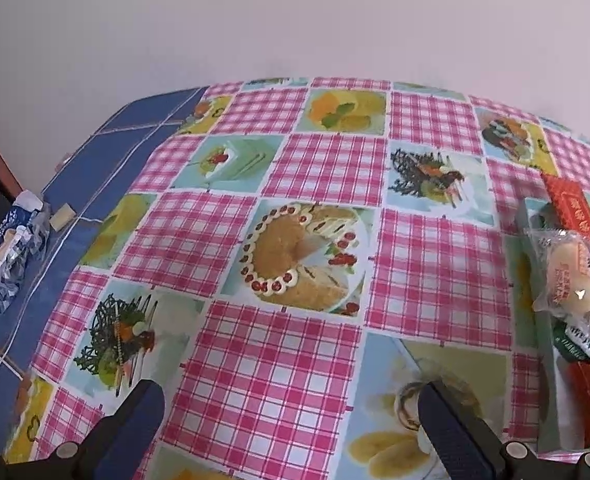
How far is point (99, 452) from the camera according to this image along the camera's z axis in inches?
2.17

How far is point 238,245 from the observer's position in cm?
29.3

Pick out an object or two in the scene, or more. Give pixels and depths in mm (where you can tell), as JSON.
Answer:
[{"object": "small beige block", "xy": [62, 216], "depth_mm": 369}, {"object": "tray", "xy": [546, 394], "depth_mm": 154}, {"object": "crumpled blue-and-white wrapper", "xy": [12, 244]}]

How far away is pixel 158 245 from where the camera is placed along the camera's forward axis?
307 millimetres

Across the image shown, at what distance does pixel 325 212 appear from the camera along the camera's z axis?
0.306 meters

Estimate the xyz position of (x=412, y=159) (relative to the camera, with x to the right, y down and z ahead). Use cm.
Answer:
(13.4, -9.7, 34.5)

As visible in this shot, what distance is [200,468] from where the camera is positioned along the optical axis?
0.553 feet

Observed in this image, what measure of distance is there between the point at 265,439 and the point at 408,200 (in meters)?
0.252

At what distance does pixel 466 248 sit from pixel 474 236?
1.9cm

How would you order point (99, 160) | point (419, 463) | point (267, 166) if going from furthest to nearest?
point (99, 160)
point (267, 166)
point (419, 463)

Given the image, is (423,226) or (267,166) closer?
(423,226)

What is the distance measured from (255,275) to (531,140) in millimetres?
428

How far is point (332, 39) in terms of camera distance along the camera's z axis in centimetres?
44.4

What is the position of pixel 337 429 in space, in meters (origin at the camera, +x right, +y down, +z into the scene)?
(0.029, 0.123, 0.180)

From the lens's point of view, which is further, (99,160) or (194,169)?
(99,160)

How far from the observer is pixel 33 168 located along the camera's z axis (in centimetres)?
95.2

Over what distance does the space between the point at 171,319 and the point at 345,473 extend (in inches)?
7.26

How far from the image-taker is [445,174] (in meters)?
0.325
